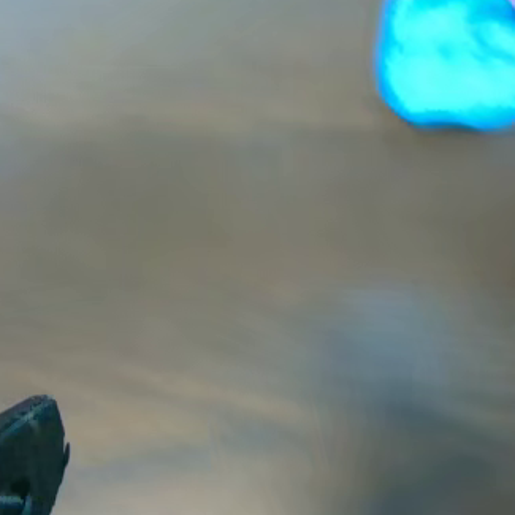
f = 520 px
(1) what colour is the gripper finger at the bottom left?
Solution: black
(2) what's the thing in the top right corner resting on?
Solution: It's resting on the brownish-grey, slightly shiny surface.
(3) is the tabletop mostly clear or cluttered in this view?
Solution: mostly clear
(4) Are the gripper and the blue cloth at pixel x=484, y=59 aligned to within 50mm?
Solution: no
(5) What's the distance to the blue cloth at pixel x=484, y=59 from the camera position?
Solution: 311mm
